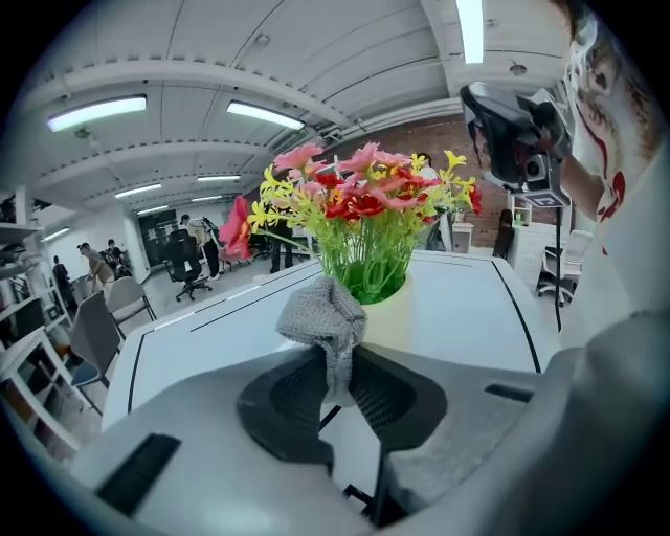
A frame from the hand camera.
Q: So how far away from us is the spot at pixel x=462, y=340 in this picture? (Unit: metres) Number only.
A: 0.16
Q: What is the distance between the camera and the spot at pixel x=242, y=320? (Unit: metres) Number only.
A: 0.25
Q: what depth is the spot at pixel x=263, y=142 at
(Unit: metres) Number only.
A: 3.05
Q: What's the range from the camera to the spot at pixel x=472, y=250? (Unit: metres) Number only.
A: 2.25
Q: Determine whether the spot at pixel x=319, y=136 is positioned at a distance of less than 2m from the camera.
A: No
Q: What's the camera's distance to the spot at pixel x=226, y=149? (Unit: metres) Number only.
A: 2.60
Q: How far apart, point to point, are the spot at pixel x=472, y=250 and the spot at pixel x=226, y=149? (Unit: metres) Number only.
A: 5.33
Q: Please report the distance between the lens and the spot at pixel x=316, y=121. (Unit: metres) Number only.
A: 2.57
